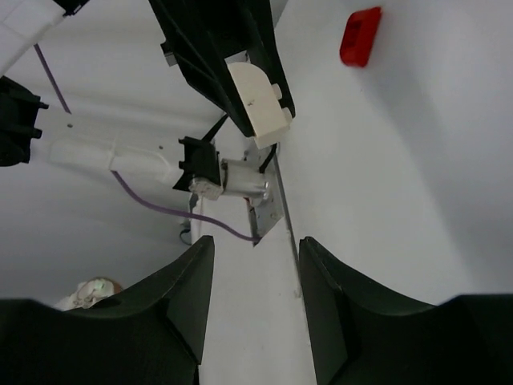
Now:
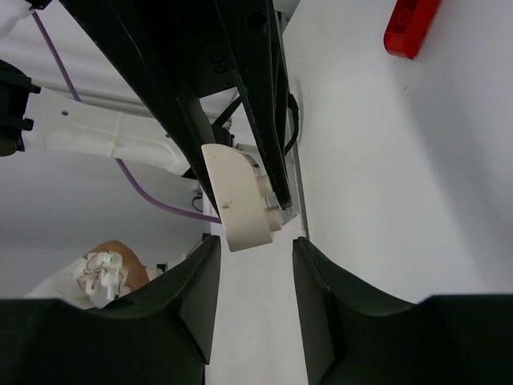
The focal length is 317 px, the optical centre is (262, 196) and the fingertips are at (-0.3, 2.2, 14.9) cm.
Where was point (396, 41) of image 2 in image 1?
[349, 54]
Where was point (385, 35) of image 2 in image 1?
[340, 51]
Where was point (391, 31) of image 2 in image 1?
[344, 48]
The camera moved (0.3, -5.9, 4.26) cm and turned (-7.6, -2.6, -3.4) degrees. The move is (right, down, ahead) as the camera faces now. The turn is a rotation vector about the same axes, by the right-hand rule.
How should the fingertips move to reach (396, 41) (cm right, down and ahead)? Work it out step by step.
Match in image 1: (349, 54)
Lens distortion: small
Without the rotation = (349, 54) rotated by (7.6, 2.6, 3.4) degrees = (382, 4)
Shift in y = 4 - 41 = -37 px
Pixels from centre = 4 - 196 = -192 px
Depth = (focal length * move down - pixels from centre * move ahead) / shift = (317 * (-5.9) - (-192) * 4.26) / (-37) = (-1870.3 - (-817.92)) / (-37) = -1052.38 / (-37) = 28.4 cm
Right of the camera: about 12.2 cm
Down from the camera: about -14.1 cm
From the fingertips = (right, down, depth) - fingertips = (12.2, -14.1, 28.4) - (-0.3, 2.2, 14.9) = (12.5, -16.3, 13.5) cm
Between the fingers? no
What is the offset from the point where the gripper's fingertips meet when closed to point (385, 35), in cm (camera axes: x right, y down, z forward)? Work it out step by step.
Match in image 1: (340, 51)
Lens distortion: small
Without the rotation = (340, 51) rotated by (7.6, 2.6, 3.4) degrees = (372, 0)
Shift in y = 0 - 35 = -35 px
Pixels from centre = 0 - 196 = -196 px
Depth = (focal length * move down - pixels from centre * move ahead) / shift = (317 * (-5.9) - (-196) * 4.26) / (-35) = (-1870.3 - (-834.96)) / (-35) = -1035.34 / (-35) = 29.6 cm
Right of the camera: about 11.7 cm
Down from the camera: about -15.2 cm
From the fingertips = (right, down, depth) - fingertips = (11.7, -15.2, 29.6) - (-0.3, 2.2, 14.9) = (12.0, -17.4, 14.7) cm
Between the fingers? no
